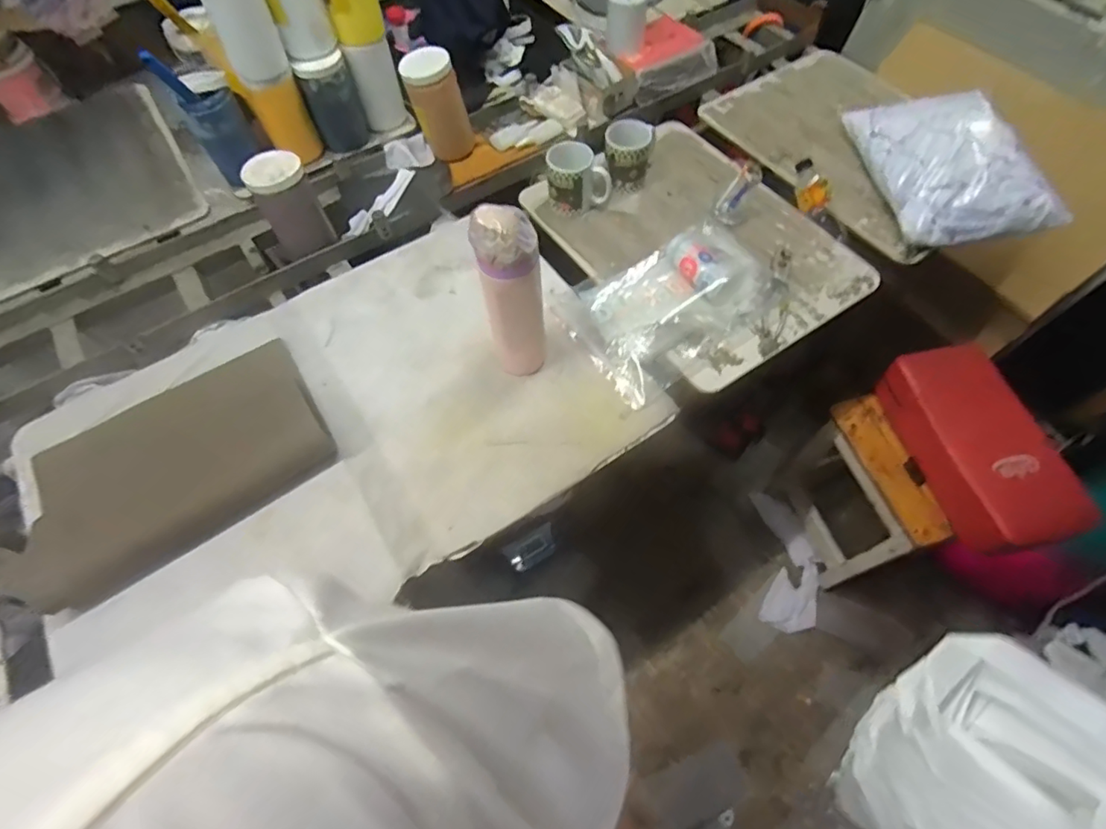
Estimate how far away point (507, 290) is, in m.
0.709
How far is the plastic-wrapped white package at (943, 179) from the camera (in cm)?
98.5
